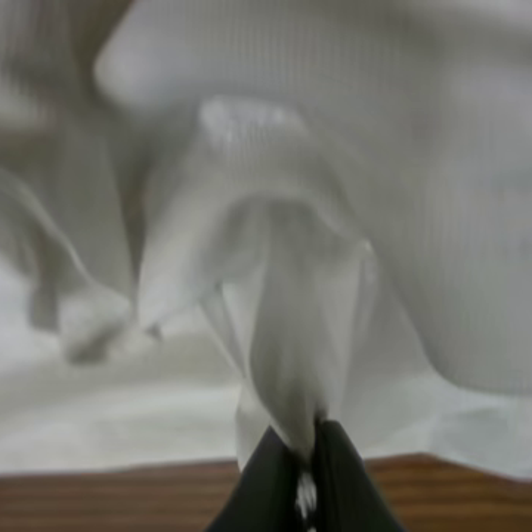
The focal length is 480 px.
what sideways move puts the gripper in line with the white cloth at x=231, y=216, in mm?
About 19 mm to the left, I think.
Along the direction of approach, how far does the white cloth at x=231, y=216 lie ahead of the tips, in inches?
Approx. 1.4 in.
